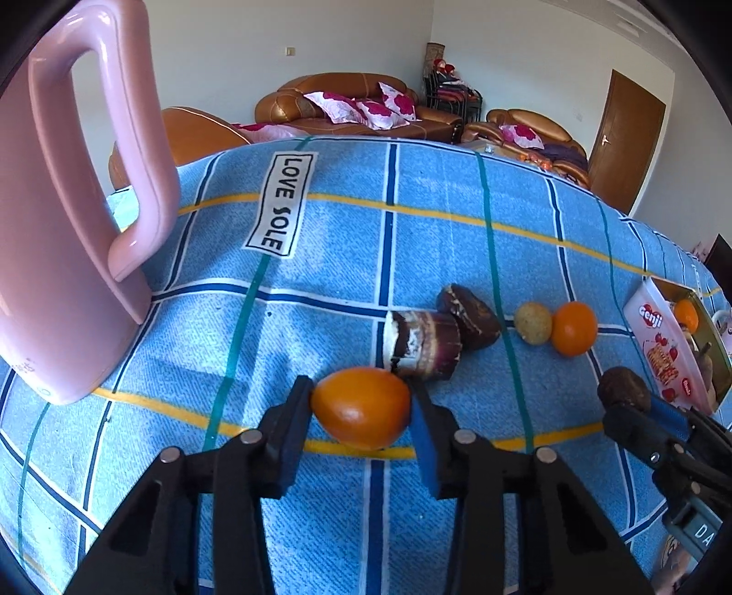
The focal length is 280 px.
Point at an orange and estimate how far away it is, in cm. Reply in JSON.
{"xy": [362, 405], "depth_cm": 9.6}
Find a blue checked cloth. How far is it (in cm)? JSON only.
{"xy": [395, 218], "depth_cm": 18.6}
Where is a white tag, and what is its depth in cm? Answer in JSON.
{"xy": [280, 213], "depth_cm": 18.7}
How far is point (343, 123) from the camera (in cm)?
160.2
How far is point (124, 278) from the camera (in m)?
0.12
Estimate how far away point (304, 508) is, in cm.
8.9
